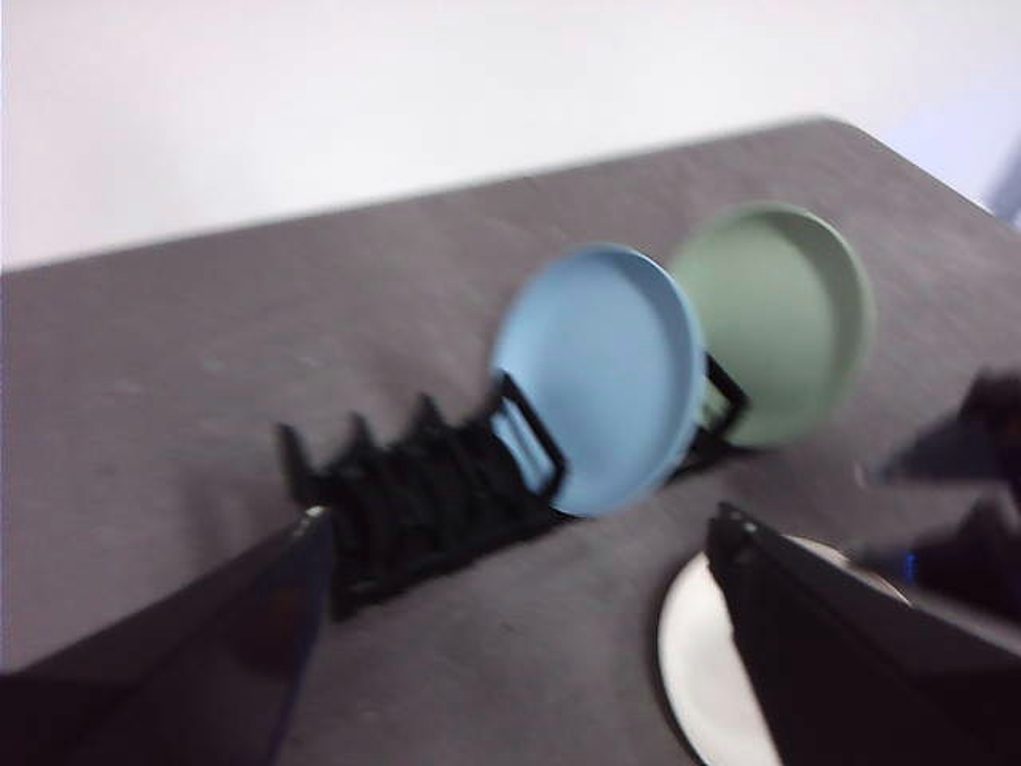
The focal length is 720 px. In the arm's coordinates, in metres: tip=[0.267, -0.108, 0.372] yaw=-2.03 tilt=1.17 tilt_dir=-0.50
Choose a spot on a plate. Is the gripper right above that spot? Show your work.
Plate: at (694, 672)
Going straight down, the gripper lands: below the image
Offset right in the image ~ 0.147 m
Offset up in the image ~ 0.143 m
Image right, in the arm's axes = (cos(yaw), sin(yaw)) = (cos(-2.03), sin(-2.03)) = (-0.443, -0.896)
Image up, in the arm's axes = (-sin(yaw), cos(yaw)) = (0.896, -0.443)
Move = offset right * image right + offset up * image up = 0.147 * (-0.443, -0.896) + 0.143 * (0.896, -0.443) = (0.063, -0.195) m
Goal = tip + move = (0.267, -0.108) + (0.063, -0.195) = (0.330, -0.303) m
Length of the move = sqrt(0.063**2 + (-0.195)**2) = 0.205 m
Lined up (within 0.02 m)? 0.205 >= 0.02, so no
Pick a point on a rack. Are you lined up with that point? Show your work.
Rack: at (417, 497)
Going straight down, the gripper lands: below the image
Offset right in the image ~ -0.050 m
Offset up in the image ~ 0.262 m
Image right, in the arm's axes = (cos(yaw), sin(yaw)) = (cos(-2.03), sin(-2.03)) = (-0.443, -0.896)
Image up, in the arm's axes = (-sin(yaw), cos(yaw)) = (0.896, -0.443)
Move = offset right * image right + offset up * image up = -0.050 * (-0.443, -0.896) + 0.262 * (0.896, -0.443) = (0.257, -0.071) m
Goal = tip + move = (0.267, -0.108) + (0.257, -0.071) = (0.524, -0.179) m
Length of the move = sqrt(0.257**2 + (-0.071)**2) = 0.267 m
Lined up (within 0.02 m)? 0.267 >= 0.02, so no
